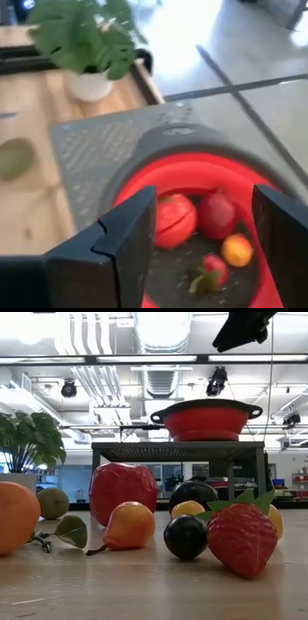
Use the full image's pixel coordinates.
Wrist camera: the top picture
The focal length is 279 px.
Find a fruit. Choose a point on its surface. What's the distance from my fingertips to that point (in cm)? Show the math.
Where the fingertips would meet: at (210, 200), depth ≈ 10.9 cm
Fruit: at (178, 217), depth ≈ 26.9 cm
Forward = object depth - fingertip depth = 26.9 - 10.9 = 16.0 cm
Right of the fingertips ≈ -1.6 cm
Down from the fingertips ≈ 4.4 cm
Distance = sqrt(forward^2 + right^2 + down^2) = sqrt(16.0^2 + (-1.6)^2 + 4.4^2) = 16.7 cm
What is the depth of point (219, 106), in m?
1.926
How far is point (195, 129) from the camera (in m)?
0.302
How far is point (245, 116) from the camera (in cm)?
191.1
